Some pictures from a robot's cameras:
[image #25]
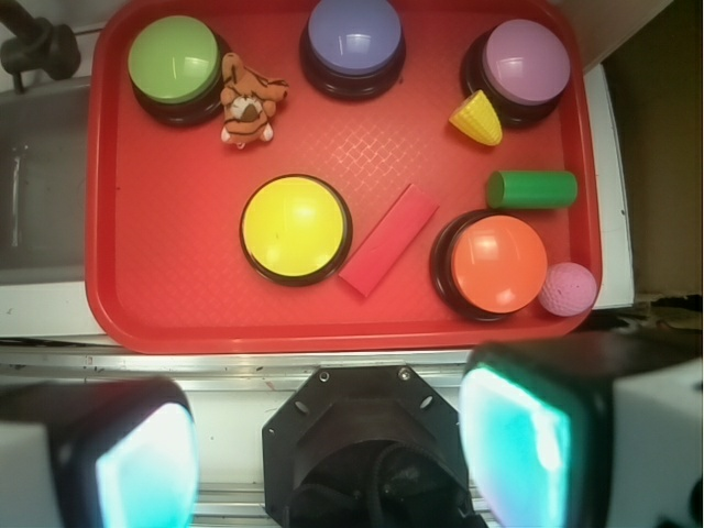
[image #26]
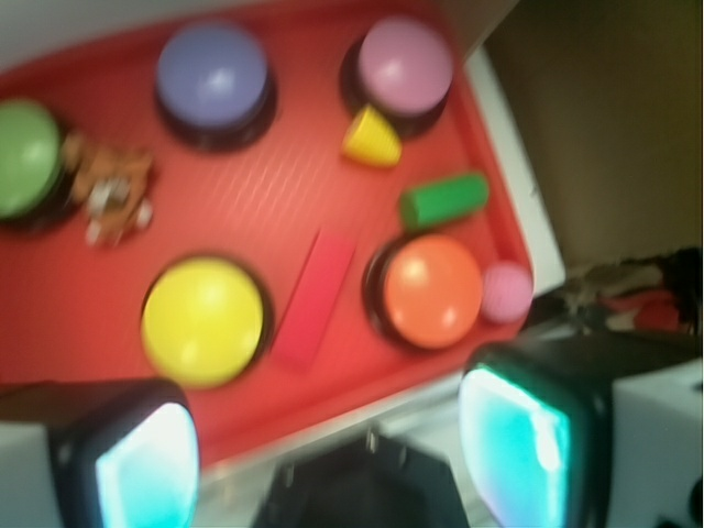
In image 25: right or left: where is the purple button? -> Right
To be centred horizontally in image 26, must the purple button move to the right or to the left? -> Right
